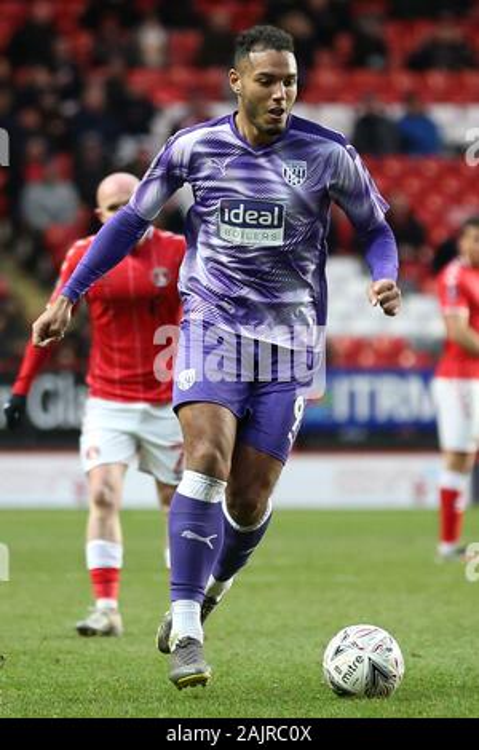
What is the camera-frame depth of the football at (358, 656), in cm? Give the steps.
Edges: (321, 662), (404, 662)
True size parallel to the image plane ≈ 29.5 cm
Size in pixels = 404 - 321 = 83 px
Focal length ≈ 3400 px
Distance = focal length × true size / size in pixels = 3400 × 29.5 / 83 = 1208.4 cm
